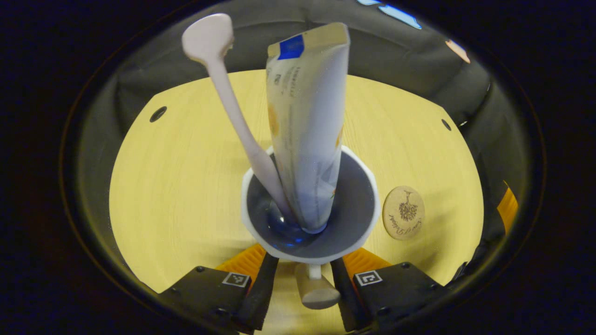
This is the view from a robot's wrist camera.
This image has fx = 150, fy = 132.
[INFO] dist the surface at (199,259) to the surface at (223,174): 13 cm
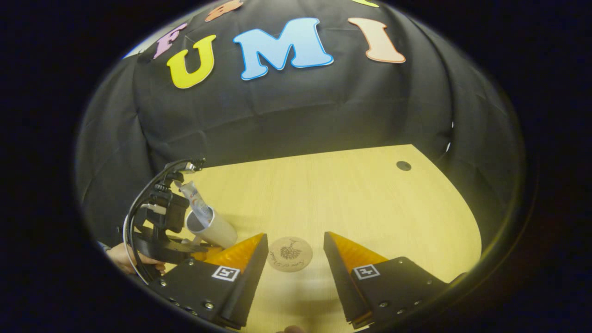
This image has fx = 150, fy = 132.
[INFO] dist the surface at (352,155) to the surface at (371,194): 21 cm
